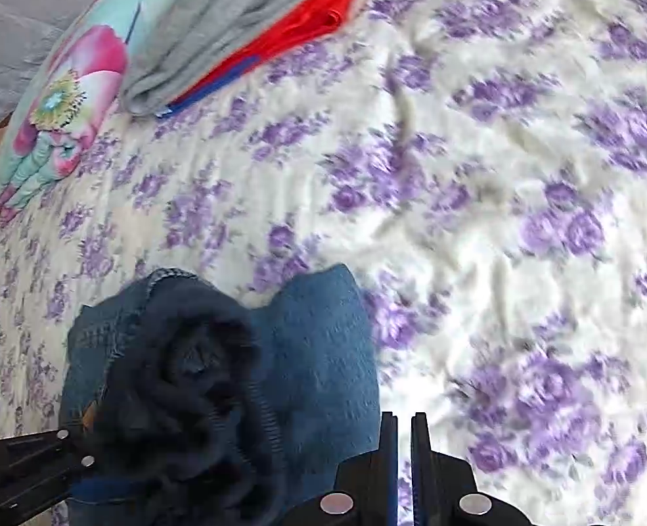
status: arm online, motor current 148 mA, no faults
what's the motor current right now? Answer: the motor current is 148 mA.
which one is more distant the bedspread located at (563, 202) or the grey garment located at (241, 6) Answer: grey garment
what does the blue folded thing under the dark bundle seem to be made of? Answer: it looks like denim.
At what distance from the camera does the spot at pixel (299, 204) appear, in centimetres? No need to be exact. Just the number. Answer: 25
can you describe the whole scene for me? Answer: a white sheet with purple flowers covers most of the view. a folded blue denim item with a dark, crumpled garment on it sits at the lower left, next to black gripper jaws. at the top left there are folded grey, red and blue fabrics beside a pale teal cloth with a big pink flower.
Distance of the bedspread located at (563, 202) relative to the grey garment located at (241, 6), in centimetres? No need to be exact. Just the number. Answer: 30
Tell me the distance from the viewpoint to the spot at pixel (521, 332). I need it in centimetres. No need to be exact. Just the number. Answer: 16
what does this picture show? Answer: it shows folded jeans with a bunched-up dark garment on top, lying on a floral sheet with some other folded fabrics nearby and black gripper parts at the bottom edge.
